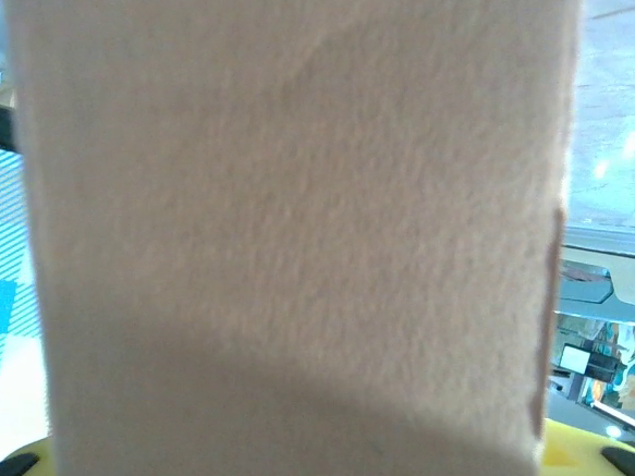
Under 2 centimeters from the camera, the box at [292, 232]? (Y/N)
N
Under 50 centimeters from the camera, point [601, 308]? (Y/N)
Y
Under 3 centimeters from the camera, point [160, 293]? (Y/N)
N
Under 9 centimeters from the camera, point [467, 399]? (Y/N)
Y
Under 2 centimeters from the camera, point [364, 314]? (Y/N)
N
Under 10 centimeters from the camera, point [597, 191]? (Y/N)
N
